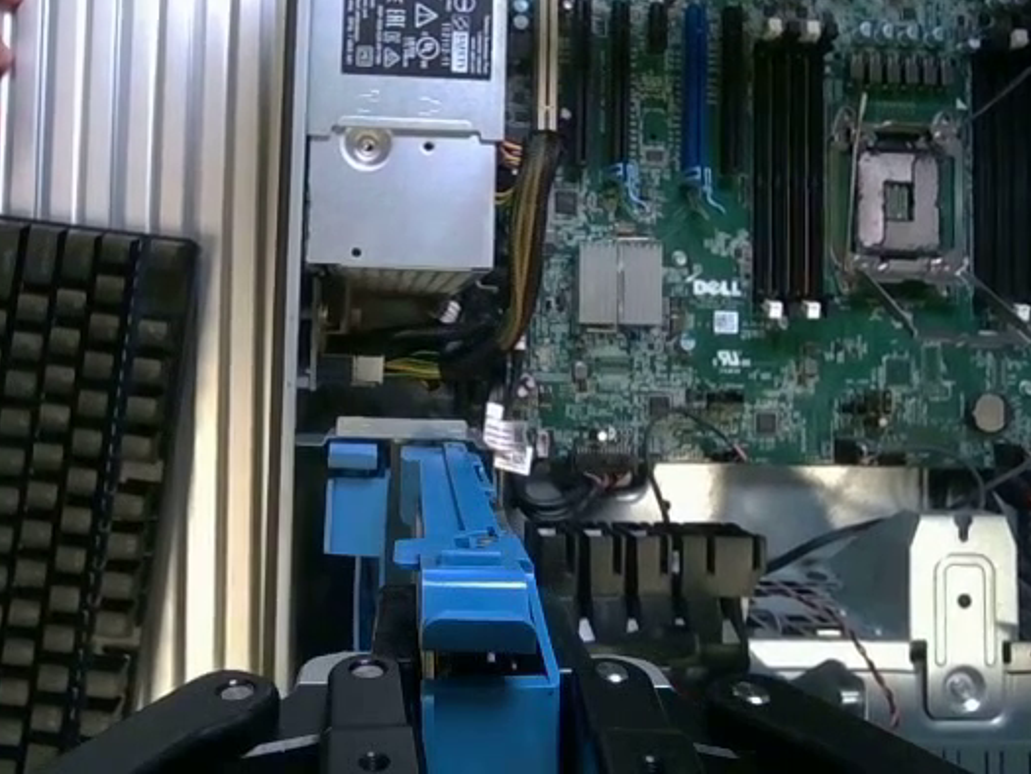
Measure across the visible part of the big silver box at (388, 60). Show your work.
Actual span ≈ 6.6 cm
Opposite edges: (309, 59), (504, 62)
Span in the image = sqrt((504 - 309)^2 + (62 - 59)^2) = 195 px
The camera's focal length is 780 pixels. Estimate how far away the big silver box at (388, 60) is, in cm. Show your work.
Distance = focal length * actual span / span in the image = 780 * 6.6 / 195 = 26.4 cm
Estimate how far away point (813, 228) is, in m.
0.416
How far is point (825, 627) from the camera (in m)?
0.339
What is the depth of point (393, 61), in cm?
26.0
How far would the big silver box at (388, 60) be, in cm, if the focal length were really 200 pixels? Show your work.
Distance = focal length * actual span / span in the image = 200 * 6.6 / 195 = 6.8 cm
